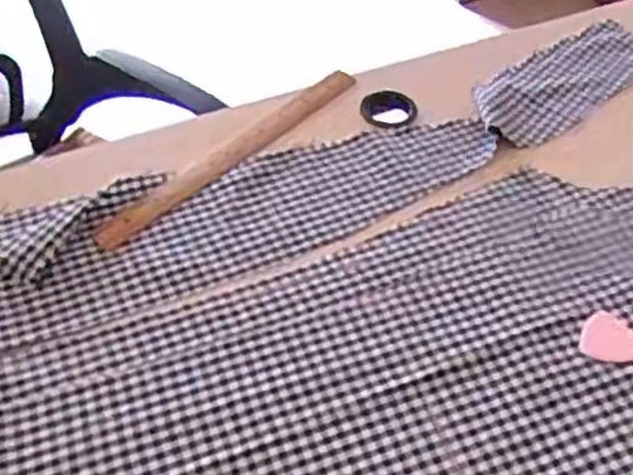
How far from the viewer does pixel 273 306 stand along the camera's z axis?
0.616 metres

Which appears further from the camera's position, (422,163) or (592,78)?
(592,78)

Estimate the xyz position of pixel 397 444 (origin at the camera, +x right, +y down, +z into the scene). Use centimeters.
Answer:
(5.6, 14.3, 53.5)

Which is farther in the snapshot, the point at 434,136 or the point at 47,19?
the point at 47,19

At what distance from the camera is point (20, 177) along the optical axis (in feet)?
2.477

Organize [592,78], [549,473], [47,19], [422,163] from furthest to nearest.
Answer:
[47,19] > [592,78] > [422,163] > [549,473]

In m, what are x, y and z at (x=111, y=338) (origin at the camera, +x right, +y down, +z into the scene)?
(-0.158, 0.077, 0.595)

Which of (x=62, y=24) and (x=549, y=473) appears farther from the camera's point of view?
(x=62, y=24)

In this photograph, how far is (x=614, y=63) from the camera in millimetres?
833

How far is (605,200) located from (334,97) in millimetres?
284

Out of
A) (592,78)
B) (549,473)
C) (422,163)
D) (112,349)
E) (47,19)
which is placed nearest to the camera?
(549,473)

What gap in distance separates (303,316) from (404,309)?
81 mm

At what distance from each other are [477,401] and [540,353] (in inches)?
2.65

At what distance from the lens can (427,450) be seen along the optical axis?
1.746 feet

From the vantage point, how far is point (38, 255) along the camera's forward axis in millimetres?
633

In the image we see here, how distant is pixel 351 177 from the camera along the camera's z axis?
0.708 m

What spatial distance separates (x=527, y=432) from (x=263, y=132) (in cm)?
37.7

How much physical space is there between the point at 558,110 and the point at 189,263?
40.9cm

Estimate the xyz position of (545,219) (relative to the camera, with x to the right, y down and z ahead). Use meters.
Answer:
(0.205, -0.016, 0.675)

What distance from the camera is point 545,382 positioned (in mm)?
567

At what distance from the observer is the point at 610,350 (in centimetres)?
58.7

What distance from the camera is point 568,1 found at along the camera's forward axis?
7.555ft

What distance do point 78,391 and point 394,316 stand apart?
0.799 feet
